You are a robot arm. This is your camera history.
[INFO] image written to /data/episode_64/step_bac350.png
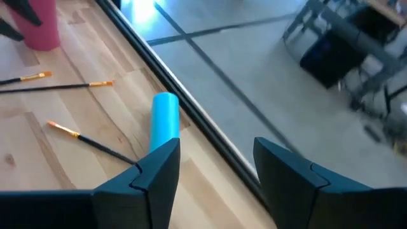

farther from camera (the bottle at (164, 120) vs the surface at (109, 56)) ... The surface at (109, 56).
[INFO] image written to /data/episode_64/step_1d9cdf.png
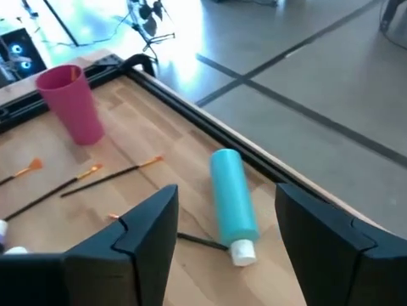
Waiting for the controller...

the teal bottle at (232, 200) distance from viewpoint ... 0.35 m.
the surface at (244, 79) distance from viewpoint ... 2.10 m.
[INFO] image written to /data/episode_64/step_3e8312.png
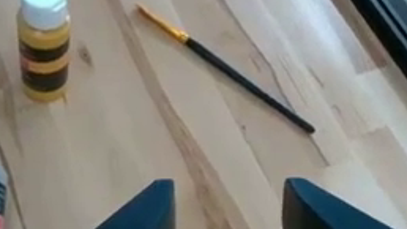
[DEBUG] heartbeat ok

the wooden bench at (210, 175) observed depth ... 0.38 m.
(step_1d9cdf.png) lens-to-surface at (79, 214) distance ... 0.41 m.
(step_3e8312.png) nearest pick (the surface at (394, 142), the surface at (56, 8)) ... The surface at (56, 8).
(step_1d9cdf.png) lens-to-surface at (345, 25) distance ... 2.52 m.
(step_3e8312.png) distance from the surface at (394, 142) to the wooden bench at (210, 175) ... 0.17 m.
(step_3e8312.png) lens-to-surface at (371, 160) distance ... 0.42 m.
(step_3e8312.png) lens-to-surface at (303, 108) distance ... 0.43 m.
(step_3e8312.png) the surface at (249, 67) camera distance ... 0.44 m.
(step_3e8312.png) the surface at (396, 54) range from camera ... 0.49 m.
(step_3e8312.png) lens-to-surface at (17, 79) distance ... 0.38 m.
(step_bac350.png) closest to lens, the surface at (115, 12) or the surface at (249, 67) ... The surface at (115, 12).
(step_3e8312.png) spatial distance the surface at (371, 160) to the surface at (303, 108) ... 0.07 m.
